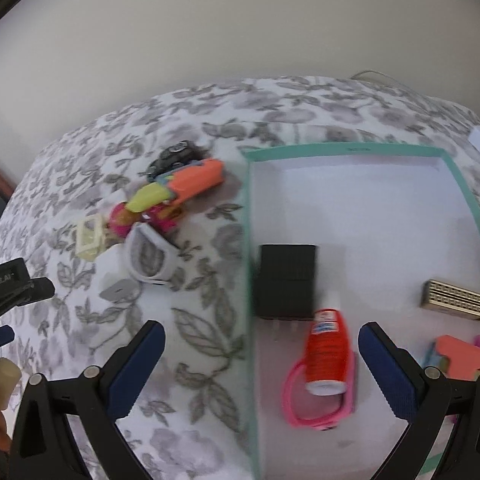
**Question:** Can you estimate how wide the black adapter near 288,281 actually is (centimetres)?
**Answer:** The black adapter near 288,281 is roughly 4 cm across.

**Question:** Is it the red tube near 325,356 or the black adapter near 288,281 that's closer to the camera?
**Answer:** Out of the red tube near 325,356 and the black adapter near 288,281, closest to the camera is the red tube.

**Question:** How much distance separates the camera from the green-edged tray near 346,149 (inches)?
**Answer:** In camera coordinates, the green-edged tray near 346,149 has a depth of 8 in.

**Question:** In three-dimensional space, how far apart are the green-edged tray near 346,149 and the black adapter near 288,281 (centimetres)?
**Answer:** Straight-line distance, the green-edged tray near 346,149 to the black adapter near 288,281: 15 cm.

